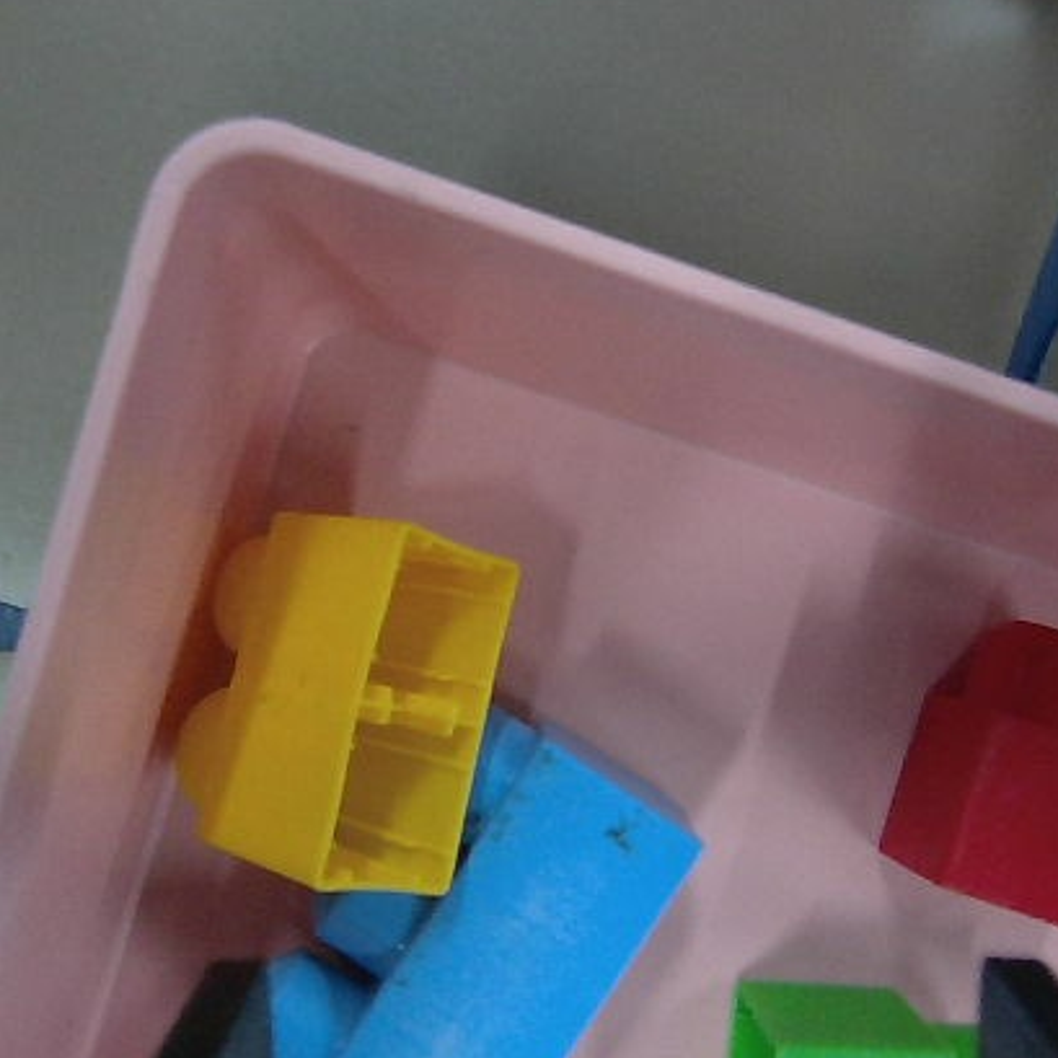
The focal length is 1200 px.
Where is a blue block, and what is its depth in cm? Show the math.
Pixel: (567, 880)
Endpoints: (410, 939), (585, 1028)
Span in pixels = √((585 − 410)² + (1028 − 939)²) = 196 px
True span ≈ 3.9 cm
Depth = focal length × true span ÷ span in pixels = 1200 × 3.9 ÷ 196 = 23.9 cm
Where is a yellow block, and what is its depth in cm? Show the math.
Pixel: (324, 769)
Endpoints: (300, 879), (379, 520)
Span in pixels = √((379 − 300)² + (879 − 520)²) = 368 px
True span ≈ 6.3 cm
Depth = focal length × true span ÷ span in pixels = 1200 × 6.3 ÷ 368 = 20.5 cm
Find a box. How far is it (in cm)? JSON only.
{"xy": [761, 505], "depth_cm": 26.7}
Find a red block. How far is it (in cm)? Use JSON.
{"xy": [1004, 795], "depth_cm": 24.6}
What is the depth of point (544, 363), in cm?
23.2
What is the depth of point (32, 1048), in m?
0.218
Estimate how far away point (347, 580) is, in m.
0.213
